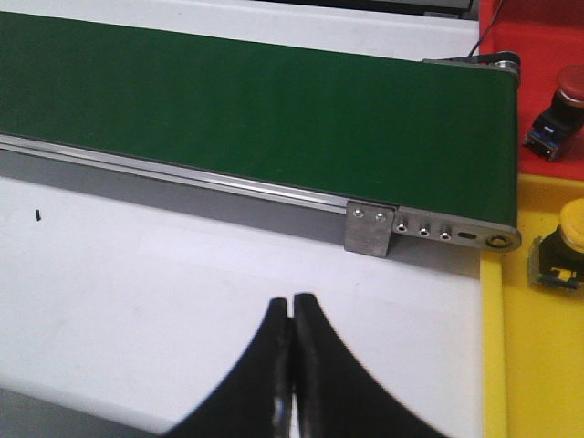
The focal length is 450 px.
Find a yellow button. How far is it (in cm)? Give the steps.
Location: (572, 212)
Endpoints: (571, 201), (571, 248)
Size in the image = 248 - 201 = 47 px
Actual size ≈ 3.0 cm
Depth = focal length · actual size / size in the image = 450 · 3.0 / 47 = 28.7 cm
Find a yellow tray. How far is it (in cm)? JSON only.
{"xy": [532, 323], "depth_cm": 32.0}
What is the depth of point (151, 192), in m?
0.412
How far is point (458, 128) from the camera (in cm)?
33.5
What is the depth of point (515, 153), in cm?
32.2
